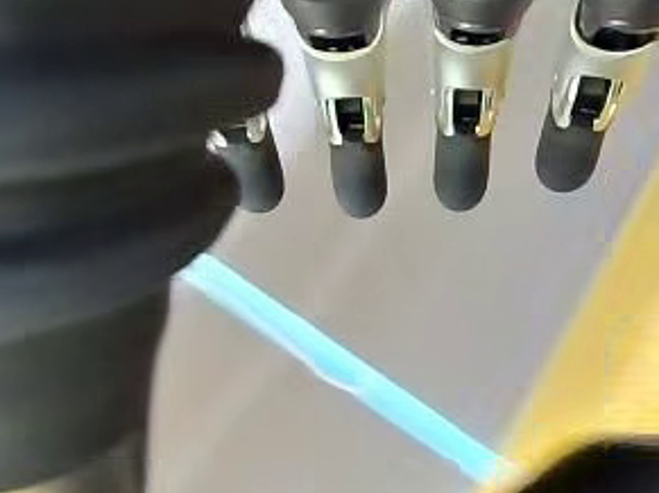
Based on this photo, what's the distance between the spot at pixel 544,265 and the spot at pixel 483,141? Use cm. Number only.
46.2
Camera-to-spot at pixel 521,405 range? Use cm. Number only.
56.3
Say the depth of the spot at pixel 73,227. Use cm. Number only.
6.5
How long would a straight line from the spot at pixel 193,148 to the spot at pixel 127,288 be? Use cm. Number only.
1.5
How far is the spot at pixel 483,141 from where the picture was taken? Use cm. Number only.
18.3
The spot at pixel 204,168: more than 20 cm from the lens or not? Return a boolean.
False
